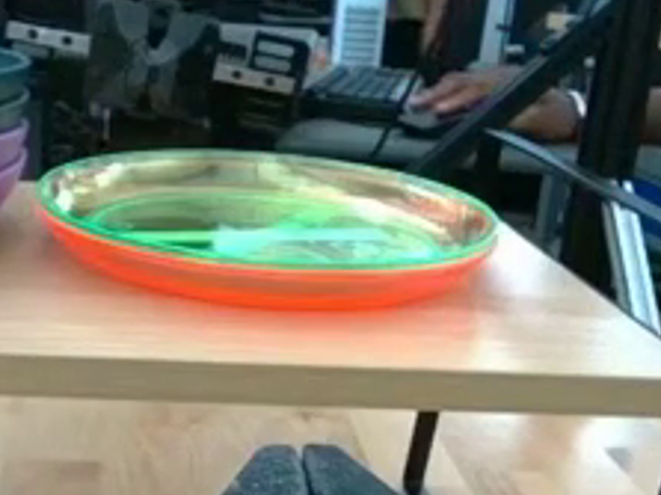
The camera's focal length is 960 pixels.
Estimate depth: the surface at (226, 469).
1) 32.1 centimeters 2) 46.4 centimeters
2) 46.4 centimeters

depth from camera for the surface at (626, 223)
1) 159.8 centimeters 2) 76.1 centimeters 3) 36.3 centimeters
2) 76.1 centimeters

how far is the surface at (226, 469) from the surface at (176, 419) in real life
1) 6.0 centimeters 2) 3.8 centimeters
1) 6.0 centimeters

